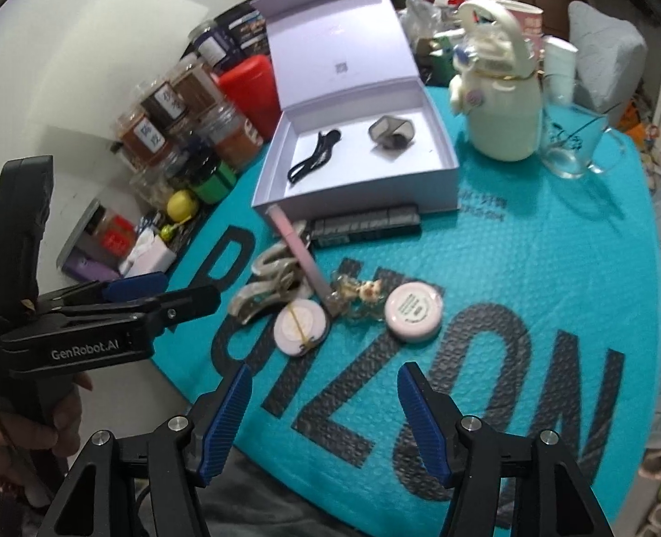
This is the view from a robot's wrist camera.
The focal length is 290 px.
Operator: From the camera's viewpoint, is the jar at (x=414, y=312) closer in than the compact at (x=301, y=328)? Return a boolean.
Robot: True
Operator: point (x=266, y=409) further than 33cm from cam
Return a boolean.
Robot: False
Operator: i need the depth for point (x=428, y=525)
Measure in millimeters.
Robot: 141mm
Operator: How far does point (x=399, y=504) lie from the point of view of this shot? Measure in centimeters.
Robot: 16.0cm
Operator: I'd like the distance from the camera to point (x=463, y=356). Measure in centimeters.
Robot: 20.9cm
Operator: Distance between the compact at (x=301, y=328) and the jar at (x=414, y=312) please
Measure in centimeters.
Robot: 10.4cm
